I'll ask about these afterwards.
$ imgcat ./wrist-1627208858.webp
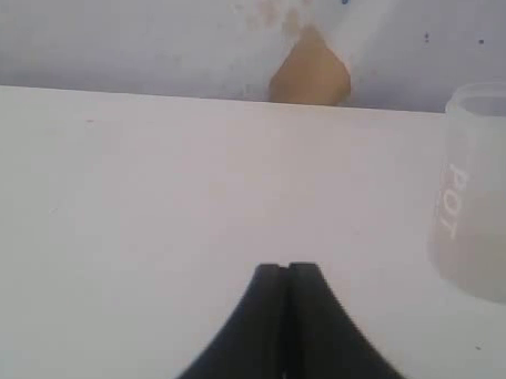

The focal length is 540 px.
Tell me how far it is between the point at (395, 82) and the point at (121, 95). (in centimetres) Close to 37.3 cm.
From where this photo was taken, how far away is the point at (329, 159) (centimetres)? Roughly 58.6 cm.
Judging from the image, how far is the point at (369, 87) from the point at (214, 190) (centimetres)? Close to 33.5 cm.
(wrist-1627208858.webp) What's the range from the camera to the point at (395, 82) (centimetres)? Its depth is about 74.4 cm.
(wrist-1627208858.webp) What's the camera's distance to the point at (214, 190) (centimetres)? The point at (214, 190) sits about 52.7 cm away.
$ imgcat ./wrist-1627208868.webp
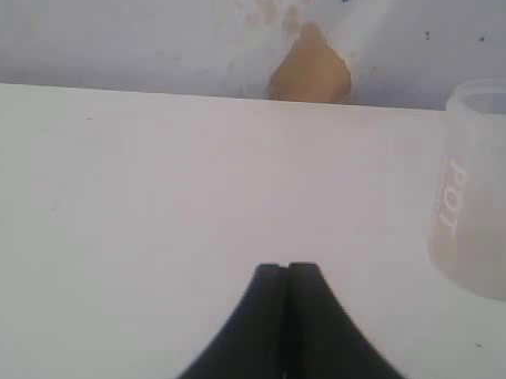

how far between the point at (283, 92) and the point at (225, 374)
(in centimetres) About 71.9 cm, straight-line.
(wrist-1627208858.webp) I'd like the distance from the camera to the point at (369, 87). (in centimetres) That's 75.3 cm.
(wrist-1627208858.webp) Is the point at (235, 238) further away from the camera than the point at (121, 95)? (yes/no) no
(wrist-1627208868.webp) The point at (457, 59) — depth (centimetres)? Somewhere near 71.5 cm.
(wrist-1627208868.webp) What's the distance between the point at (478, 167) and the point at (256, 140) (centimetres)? It comes to 30.4 cm.
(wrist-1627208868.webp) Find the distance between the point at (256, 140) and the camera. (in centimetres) That's 61.8 cm.
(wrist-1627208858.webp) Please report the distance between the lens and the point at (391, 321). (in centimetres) Around 38.5 cm.
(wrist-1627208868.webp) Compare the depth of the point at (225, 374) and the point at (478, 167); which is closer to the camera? The point at (225, 374) is closer.
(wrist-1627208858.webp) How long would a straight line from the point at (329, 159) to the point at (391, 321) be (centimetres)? Around 23.6 cm, point to point.
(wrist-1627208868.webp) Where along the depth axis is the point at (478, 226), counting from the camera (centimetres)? 38.0 cm.
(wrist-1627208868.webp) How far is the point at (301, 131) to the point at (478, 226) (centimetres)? The distance is about 29.5 cm.
